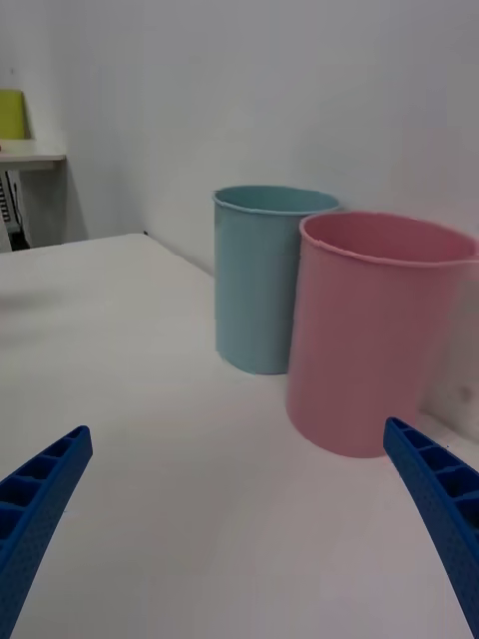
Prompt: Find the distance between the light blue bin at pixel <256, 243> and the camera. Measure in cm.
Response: 44.6 centimeters or so.

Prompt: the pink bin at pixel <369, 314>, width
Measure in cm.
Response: roughly 13.9 centimeters

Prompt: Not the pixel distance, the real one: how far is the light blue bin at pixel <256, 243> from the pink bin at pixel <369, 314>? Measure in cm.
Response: Straight line: 16.5 centimeters.

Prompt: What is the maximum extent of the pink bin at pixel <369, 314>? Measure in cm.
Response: Best guess, 26.4 centimeters.

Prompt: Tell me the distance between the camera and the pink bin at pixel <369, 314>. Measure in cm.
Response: Around 33.4 centimeters.

